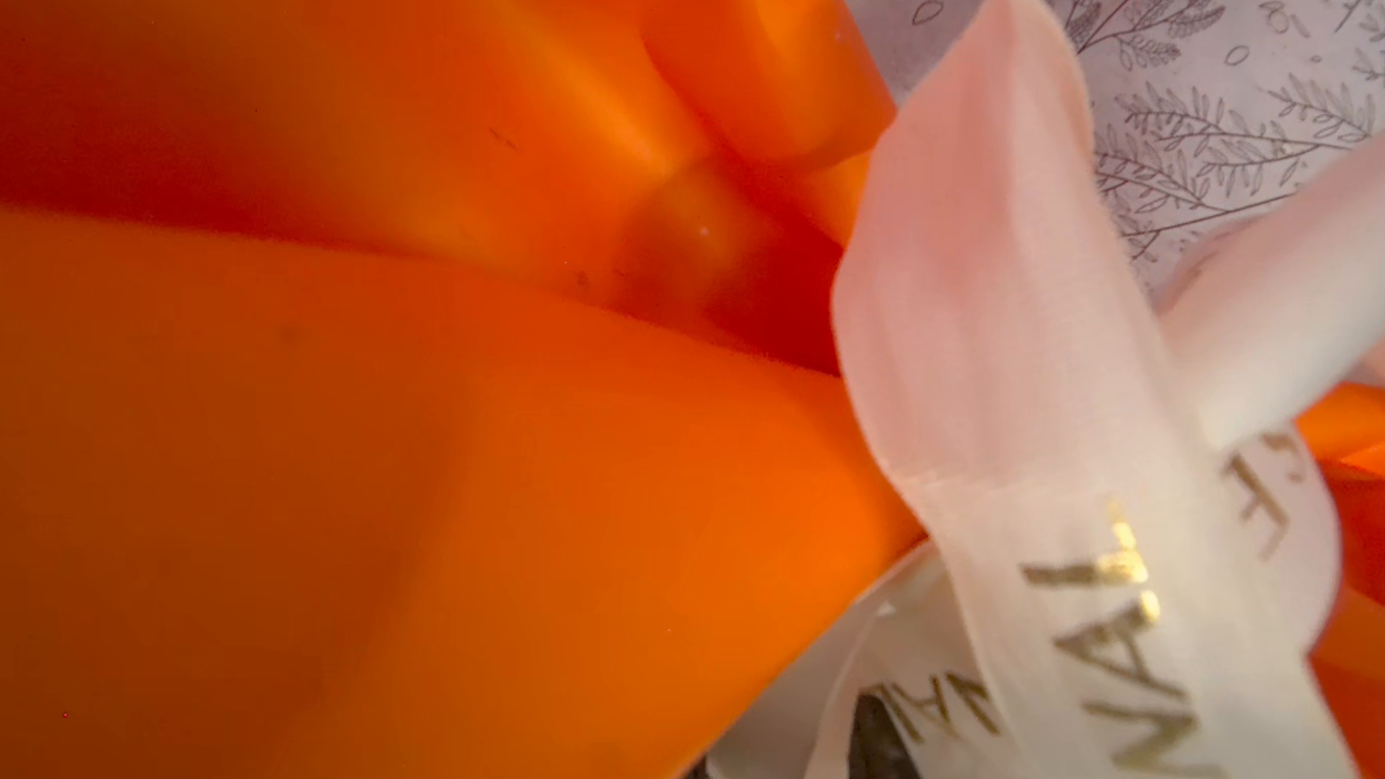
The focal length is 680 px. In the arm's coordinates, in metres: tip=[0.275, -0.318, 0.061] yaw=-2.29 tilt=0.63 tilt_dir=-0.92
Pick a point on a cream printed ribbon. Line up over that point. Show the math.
Cream printed ribbon: pixel (1079, 648)
Spot straight below the gripper: (739, 635)
Offset right in the picture ≈ 0.018 m
Offset up in the picture ≈ 0.021 m
Picture right, in the arm's axes = (cos(yaw), sin(yaw)) = (cos(-2.29), sin(-2.29)) = (-0.659, -0.752)
Picture up, in the arm's axes = (-sin(yaw), cos(yaw)) = (0.752, -0.659)
Move = offset right · picture right + offset up · picture up = 0.018 · (-0.659, -0.752) + 0.021 · (0.752, -0.659) = (0.004, -0.027) m
New position = tip + move = (0.275, -0.318) + (0.004, -0.027) = (0.279, -0.345) m
Length of the move = √(0.004² + (-0.027)²) = 0.027 m
Lined up already (within 0.02 m)? 0.027 ≥ 0.02, so no
